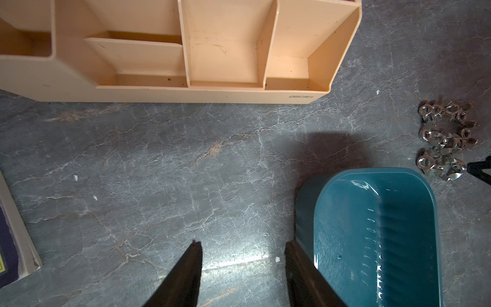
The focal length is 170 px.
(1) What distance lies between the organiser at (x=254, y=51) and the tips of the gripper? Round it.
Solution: 8 in
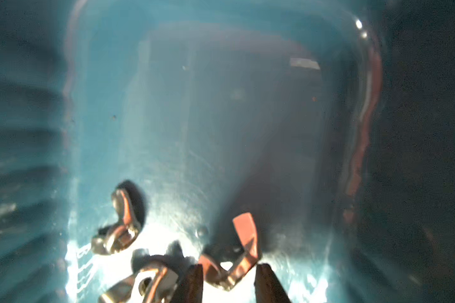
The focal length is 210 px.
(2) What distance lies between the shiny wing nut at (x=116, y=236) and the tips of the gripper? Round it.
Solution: 2 in
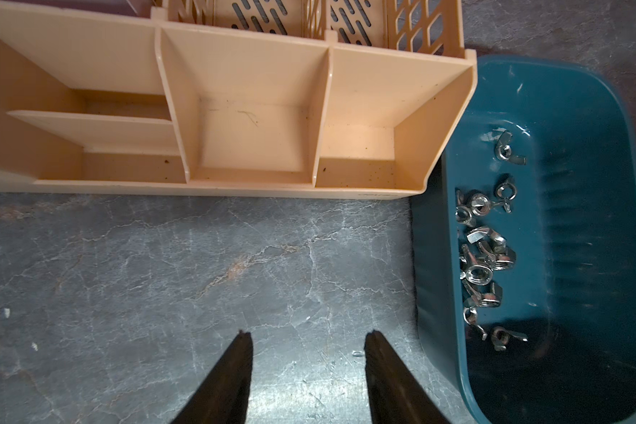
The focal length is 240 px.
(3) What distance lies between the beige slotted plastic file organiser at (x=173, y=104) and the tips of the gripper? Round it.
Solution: 5 in
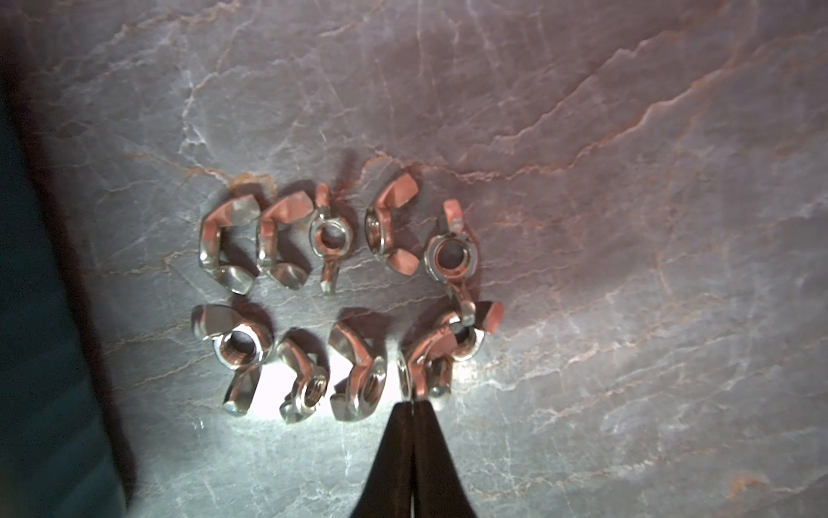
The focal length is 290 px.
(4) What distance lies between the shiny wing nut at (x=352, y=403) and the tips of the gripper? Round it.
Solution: 1 in
